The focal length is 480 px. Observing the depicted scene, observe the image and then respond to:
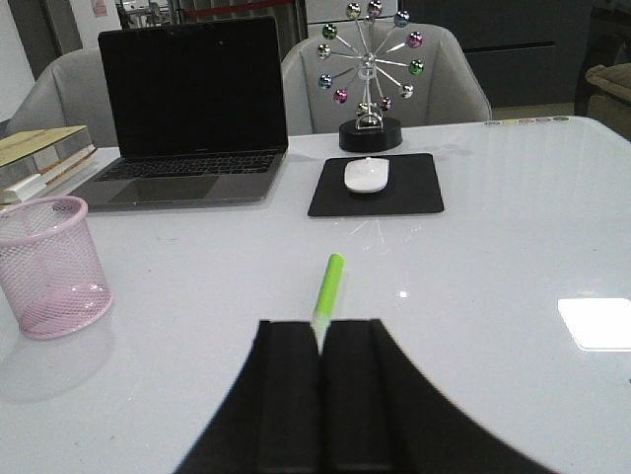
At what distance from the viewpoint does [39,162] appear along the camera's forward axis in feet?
2.432

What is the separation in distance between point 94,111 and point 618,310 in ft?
3.900

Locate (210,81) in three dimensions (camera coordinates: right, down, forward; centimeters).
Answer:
(-16.7, -23.6, 79.9)

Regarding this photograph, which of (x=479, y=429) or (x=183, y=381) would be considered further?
(x=183, y=381)

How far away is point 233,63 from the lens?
785 mm

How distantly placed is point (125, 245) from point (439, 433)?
1.802ft

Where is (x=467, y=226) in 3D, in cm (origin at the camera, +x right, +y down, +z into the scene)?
(16.9, 0.1, 52.9)

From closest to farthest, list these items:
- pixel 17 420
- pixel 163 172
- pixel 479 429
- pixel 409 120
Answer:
pixel 479 429 < pixel 17 420 < pixel 163 172 < pixel 409 120

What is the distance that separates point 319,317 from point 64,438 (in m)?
0.199

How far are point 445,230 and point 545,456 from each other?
27.5cm

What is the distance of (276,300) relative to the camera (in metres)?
0.442

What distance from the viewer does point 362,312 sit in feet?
1.361

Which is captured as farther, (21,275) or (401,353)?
(21,275)

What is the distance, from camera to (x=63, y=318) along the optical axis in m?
0.423

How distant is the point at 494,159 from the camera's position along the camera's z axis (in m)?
0.696

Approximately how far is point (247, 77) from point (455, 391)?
0.613 m

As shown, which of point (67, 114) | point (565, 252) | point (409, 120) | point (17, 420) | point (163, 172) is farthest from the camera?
point (67, 114)

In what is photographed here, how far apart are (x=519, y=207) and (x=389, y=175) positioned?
0.183m

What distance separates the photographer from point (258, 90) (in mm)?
794

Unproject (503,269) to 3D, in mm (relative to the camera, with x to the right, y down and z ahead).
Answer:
(176, 40, 450)

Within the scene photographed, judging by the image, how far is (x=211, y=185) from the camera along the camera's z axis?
69.0 cm

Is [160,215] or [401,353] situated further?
[160,215]

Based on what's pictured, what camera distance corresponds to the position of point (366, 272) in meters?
0.468
